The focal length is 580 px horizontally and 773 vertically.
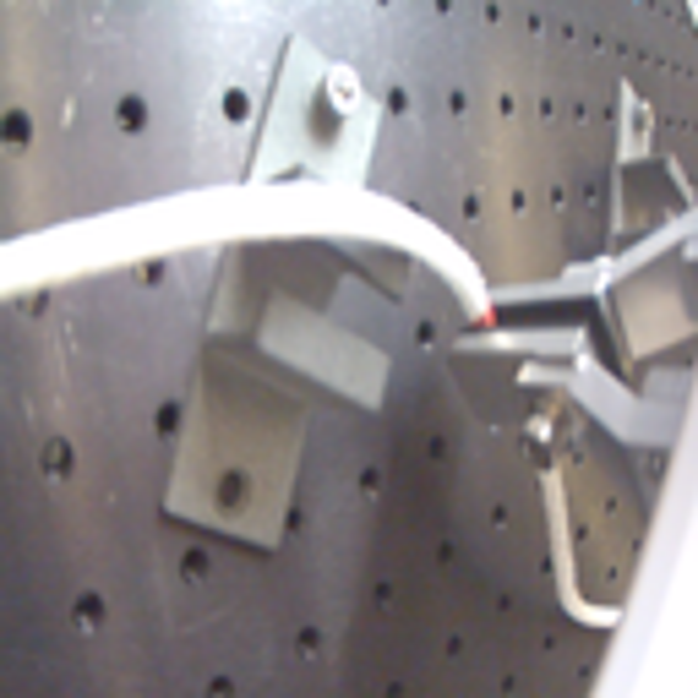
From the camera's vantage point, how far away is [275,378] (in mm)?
118

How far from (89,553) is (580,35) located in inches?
8.74

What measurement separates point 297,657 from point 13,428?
7.7 centimetres

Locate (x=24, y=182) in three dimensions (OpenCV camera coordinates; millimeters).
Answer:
(-63, -24, 95)

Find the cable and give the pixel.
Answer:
[248,209]

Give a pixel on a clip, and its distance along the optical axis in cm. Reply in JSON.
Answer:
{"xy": [280, 346], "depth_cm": 9.8}

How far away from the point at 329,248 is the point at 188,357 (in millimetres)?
35

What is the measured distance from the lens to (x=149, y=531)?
0.363 ft

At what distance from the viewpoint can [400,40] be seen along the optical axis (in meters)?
0.15

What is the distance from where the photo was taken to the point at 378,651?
147 millimetres

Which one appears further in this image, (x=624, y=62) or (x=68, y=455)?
(x=624, y=62)

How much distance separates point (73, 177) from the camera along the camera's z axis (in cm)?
10.1

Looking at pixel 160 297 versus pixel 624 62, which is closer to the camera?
pixel 160 297

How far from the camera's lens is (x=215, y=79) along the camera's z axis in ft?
0.39

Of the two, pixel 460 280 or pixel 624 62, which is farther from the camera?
pixel 624 62

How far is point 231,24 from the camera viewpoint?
0.396 feet

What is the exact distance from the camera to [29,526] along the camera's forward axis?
96mm

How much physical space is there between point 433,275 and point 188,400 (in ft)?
0.25

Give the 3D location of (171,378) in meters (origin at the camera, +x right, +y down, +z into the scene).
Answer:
(-0.037, 0.004, 0.114)
